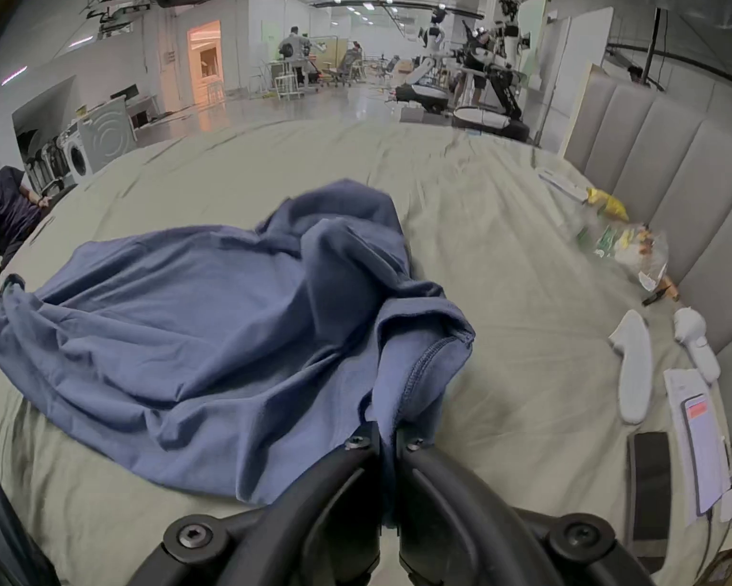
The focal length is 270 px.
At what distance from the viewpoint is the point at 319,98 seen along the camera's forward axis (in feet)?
12.99

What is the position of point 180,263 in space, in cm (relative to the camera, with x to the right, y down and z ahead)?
(-22.2, -3.7, 27.6)

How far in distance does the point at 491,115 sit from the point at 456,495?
264.8cm

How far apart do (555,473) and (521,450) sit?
39mm

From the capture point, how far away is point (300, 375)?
0.606 ft

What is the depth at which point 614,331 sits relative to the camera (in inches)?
9.29

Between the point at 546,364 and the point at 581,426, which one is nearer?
the point at 581,426

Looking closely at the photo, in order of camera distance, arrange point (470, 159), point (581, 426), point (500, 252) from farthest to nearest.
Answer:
point (470, 159)
point (500, 252)
point (581, 426)

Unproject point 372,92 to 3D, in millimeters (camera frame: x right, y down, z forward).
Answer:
(47, -3856, 4302)

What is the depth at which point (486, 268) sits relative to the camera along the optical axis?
0.977ft

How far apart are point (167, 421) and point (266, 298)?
14.0 centimetres

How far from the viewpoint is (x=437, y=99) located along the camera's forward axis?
2.92 m

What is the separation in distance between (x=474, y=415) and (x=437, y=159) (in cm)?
51.5

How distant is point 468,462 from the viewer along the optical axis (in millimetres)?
163

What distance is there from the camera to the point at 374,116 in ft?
9.91

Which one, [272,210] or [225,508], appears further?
[272,210]

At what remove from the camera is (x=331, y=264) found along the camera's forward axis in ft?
0.58

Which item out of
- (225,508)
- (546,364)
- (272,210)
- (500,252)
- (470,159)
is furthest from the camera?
(470,159)

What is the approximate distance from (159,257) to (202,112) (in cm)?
622.5

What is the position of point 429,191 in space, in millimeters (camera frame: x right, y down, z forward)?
(102, -167, 417)

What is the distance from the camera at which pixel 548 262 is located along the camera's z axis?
0.31m

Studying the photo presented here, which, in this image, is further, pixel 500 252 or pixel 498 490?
pixel 500 252

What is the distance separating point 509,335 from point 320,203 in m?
0.24
